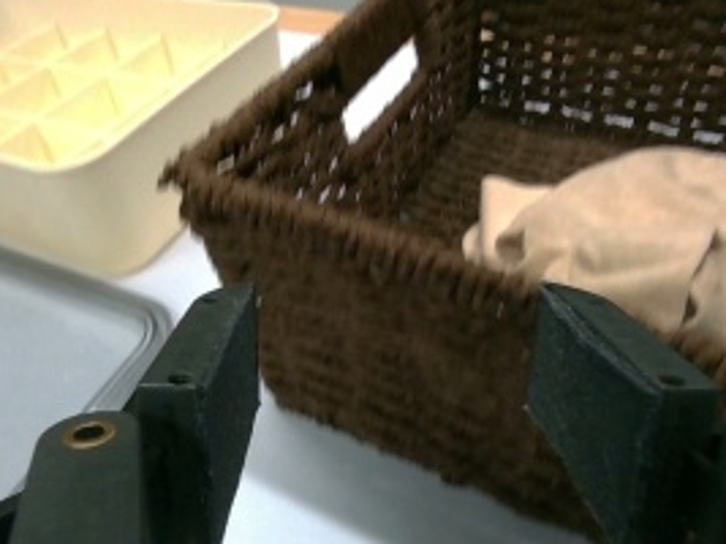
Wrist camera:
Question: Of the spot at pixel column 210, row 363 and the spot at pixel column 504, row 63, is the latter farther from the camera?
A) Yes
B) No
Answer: A

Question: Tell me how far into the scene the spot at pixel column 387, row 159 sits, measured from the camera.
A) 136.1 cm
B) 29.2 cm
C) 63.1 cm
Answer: B

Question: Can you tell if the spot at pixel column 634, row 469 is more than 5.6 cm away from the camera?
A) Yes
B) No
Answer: A

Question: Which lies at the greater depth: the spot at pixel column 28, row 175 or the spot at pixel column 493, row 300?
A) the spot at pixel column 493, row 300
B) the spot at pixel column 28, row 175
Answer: B

